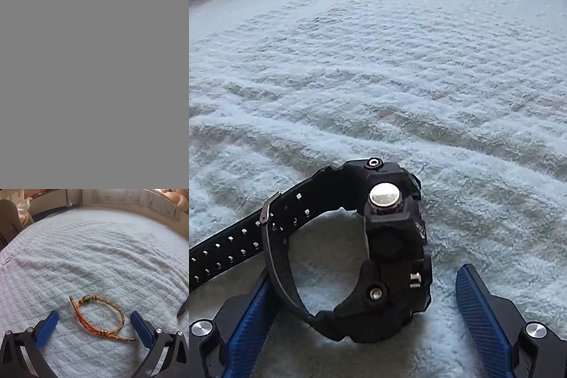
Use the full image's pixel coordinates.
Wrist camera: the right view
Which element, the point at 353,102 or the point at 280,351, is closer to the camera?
the point at 280,351

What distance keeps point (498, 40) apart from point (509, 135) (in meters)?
0.161

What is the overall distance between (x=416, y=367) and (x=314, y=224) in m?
0.077

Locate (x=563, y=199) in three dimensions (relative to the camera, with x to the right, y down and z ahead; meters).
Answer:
(0.098, 0.004, 0.133)

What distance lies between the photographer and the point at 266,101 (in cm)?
20.0

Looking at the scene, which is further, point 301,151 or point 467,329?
point 301,151

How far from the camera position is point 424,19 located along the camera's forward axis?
0.295 metres

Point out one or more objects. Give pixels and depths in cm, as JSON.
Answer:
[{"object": "black digital watch", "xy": [393, 253], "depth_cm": 8.2}]

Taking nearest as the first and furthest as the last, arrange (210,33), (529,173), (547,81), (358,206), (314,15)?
(358,206), (529,173), (547,81), (314,15), (210,33)

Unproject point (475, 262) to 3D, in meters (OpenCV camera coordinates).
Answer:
(0.042, 0.031, 0.118)

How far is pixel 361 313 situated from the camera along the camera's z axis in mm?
77

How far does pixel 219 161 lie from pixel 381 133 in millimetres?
101

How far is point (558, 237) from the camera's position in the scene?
12.0 centimetres

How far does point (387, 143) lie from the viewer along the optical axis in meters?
0.162

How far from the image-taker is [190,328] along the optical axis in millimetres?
65

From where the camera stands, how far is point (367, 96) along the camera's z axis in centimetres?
19.3

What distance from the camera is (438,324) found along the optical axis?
101mm

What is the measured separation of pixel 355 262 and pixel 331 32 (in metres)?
0.255
